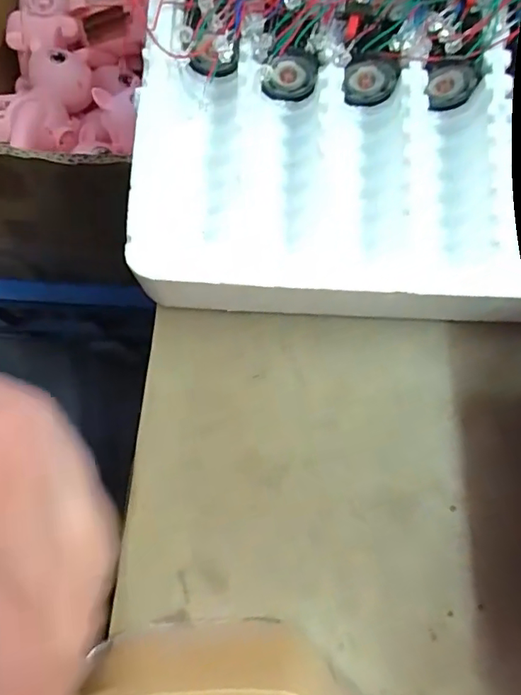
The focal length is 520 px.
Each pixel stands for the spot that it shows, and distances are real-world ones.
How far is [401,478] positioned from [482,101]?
0.514 ft

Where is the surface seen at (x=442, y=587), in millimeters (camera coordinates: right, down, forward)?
(71, 93, 203)

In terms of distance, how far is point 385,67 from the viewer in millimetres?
214

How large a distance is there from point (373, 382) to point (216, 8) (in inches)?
6.28

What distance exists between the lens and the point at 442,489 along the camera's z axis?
0.210 m

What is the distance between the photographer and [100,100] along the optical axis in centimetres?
51.0

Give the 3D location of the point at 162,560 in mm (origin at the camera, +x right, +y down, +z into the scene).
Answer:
(-39, 85, 207)

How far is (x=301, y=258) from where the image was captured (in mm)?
219

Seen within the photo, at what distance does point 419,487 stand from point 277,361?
77 mm

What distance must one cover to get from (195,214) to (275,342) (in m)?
0.062

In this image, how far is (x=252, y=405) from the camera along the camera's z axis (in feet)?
0.710

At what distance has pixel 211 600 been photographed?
200 mm

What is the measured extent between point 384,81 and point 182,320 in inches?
5.20

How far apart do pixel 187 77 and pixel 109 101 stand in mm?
336

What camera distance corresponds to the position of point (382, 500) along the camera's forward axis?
21.1 centimetres

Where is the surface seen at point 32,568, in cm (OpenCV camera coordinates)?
(-5.0, 4.8, 11.3)

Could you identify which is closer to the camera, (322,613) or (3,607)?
(3,607)

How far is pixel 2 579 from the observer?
0.108 meters

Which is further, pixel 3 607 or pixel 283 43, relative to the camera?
pixel 283 43

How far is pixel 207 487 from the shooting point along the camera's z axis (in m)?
0.211
